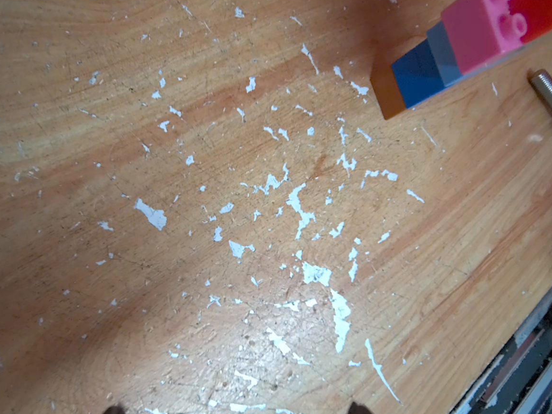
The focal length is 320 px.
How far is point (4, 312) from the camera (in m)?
0.150
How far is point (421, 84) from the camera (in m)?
0.213
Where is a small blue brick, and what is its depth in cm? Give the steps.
Pixel: (415, 71)
Edge pixels: (408, 52), (426, 99)
Size in the image = √((426 − 408)² + (99 − 52)²) = 50 px
True size ≈ 3.1 cm
Depth = focal length × true size / size in the image = 320 × 3.1 / 50 = 19.8 cm
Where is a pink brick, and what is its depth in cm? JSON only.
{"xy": [485, 31], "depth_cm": 15.0}
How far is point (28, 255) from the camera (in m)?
0.156
